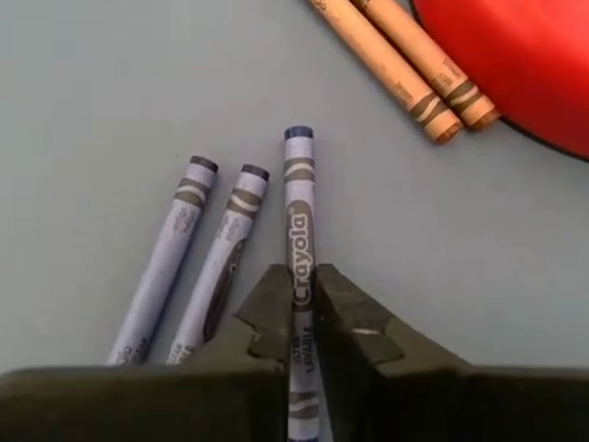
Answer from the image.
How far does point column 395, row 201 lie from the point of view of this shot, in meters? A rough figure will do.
0.12 m

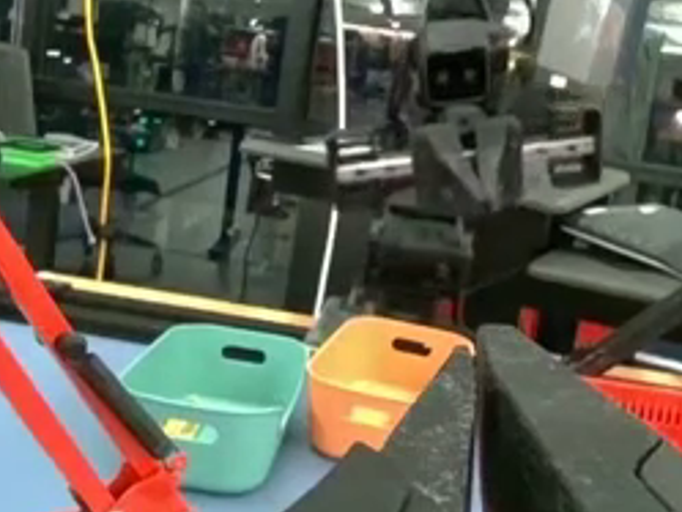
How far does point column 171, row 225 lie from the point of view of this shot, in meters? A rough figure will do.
3.69 m

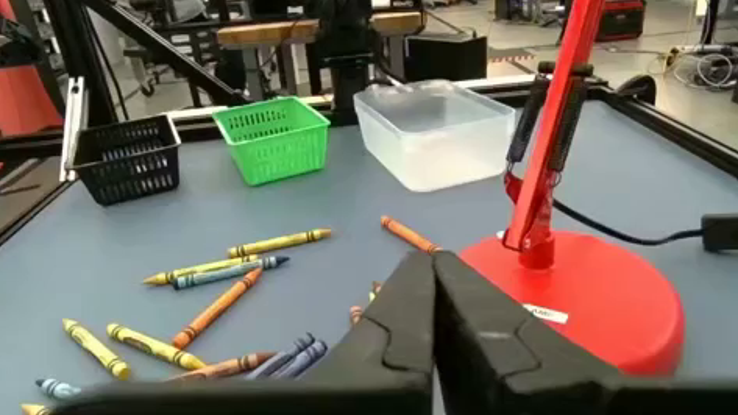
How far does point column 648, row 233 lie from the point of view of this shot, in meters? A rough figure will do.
0.39 m

